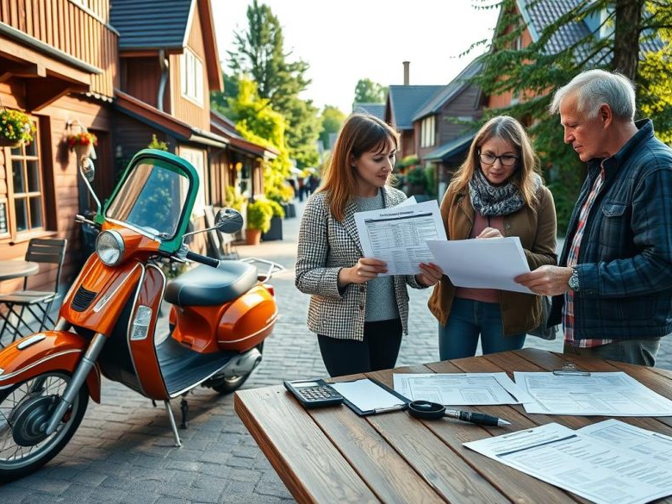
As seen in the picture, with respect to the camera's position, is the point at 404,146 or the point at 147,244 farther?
the point at 404,146

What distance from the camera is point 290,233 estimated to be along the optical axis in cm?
1766

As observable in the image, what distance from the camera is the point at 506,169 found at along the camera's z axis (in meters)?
2.64

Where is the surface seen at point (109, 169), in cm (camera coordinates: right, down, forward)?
(-404, -148, 1002)

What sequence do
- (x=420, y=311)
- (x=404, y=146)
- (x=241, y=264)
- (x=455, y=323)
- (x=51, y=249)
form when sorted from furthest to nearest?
1. (x=404, y=146)
2. (x=420, y=311)
3. (x=51, y=249)
4. (x=241, y=264)
5. (x=455, y=323)

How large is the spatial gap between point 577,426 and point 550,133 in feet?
23.4

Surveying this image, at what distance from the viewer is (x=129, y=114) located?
32.4ft

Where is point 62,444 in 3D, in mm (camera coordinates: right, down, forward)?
(-1543, 1083, 3150)

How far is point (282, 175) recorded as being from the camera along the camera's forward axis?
22.8 meters

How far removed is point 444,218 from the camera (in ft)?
9.44

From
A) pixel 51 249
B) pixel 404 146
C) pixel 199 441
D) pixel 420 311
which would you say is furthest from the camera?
pixel 404 146

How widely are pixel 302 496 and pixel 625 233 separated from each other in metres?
1.44

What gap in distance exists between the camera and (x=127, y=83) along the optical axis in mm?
11481

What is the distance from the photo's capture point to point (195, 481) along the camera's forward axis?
3082mm

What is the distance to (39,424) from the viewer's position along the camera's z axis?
295 centimetres

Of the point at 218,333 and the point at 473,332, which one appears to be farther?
the point at 218,333

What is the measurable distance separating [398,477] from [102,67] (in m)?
9.58

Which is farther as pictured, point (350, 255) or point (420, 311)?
point (420, 311)

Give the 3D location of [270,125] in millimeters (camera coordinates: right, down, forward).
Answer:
(-2589, -4954, 22193)

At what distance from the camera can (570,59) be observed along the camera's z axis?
26.7 feet

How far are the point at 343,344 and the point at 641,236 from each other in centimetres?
126

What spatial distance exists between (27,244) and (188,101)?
288 inches

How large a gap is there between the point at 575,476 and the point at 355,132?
5.15ft
